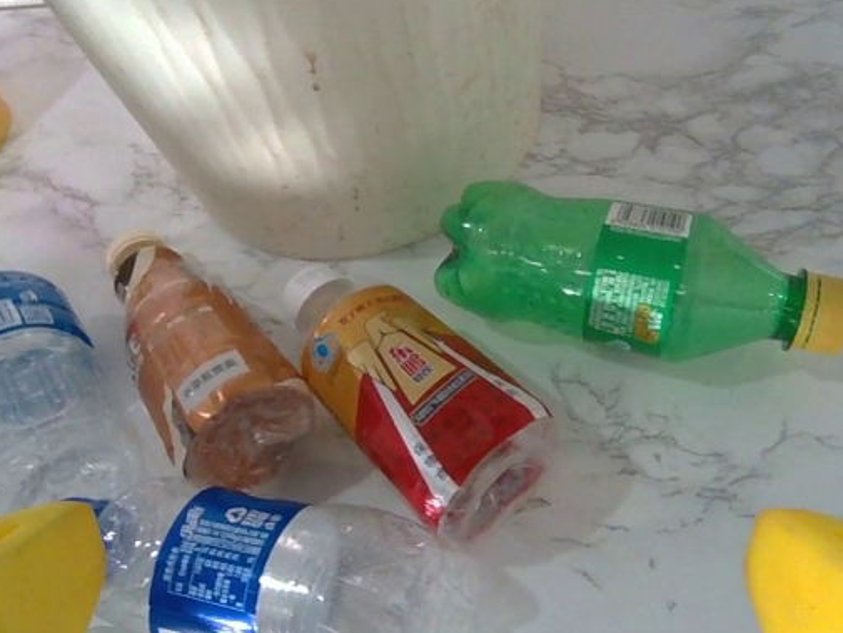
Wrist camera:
In the camera image, is it false that the green bottle at x=641, y=278 isn't on the white cap at x=311, y=278's left?

no

To get the white cap at x=311, y=278 sliding away from the green bottle at x=641, y=278, which side of it do I hit, left or right, camera view?

right

